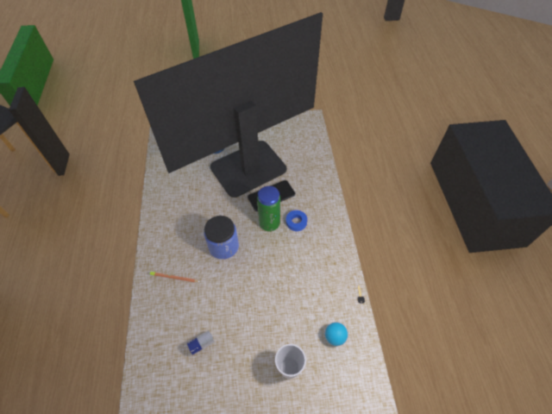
Answer this for the image: the spot at pixel <369, 166> closer to the camera than the jar at pixel <221, 237>? True or false?
false
Answer this for the image: the spot at pixel <251, 180> closer to the camera than the ball at pixel <336, 334>? True or false?
false
Answer this for the image: the cup at pixel <290, 360> closer to the camera than the spot at pixel <229, 143>? True or false?
true
Answer this for the image: the spot at pixel <278, 78> closer to the camera than the spot at pixel <354, 197>? True or false?
true
